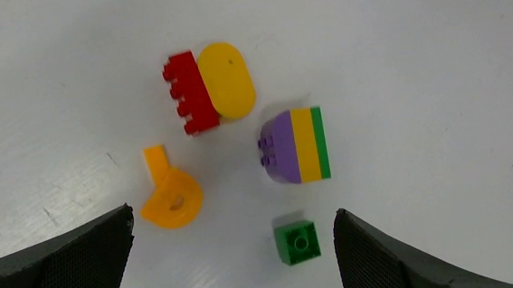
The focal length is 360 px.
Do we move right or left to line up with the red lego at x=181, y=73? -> Left.
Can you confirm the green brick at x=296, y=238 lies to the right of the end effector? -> Yes.
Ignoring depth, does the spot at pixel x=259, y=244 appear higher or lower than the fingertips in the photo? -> Lower.
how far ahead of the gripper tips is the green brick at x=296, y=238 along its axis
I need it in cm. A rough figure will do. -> About 7 centimeters.
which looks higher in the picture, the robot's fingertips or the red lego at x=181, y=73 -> The red lego at x=181, y=73.
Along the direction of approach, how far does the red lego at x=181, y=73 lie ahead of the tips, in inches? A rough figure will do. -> About 6 inches.
